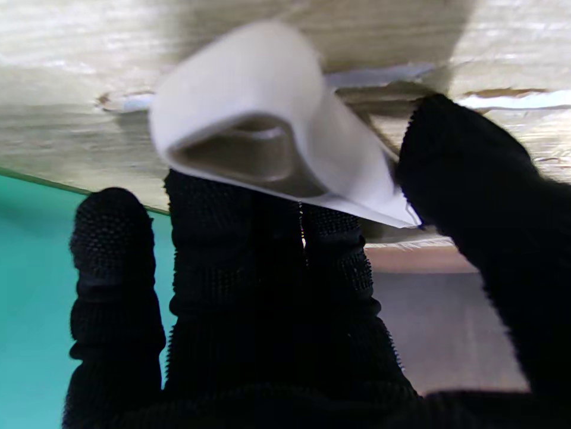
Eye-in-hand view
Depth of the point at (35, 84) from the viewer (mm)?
About 60 mm from the camera.
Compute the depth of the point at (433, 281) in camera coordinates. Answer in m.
It's 0.436 m away.
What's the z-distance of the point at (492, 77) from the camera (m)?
Roughly 0.067 m.
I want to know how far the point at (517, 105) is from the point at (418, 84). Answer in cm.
Roughly 2.9 cm.
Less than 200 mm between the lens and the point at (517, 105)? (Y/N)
Y
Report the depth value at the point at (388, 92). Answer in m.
0.069 m from the camera.
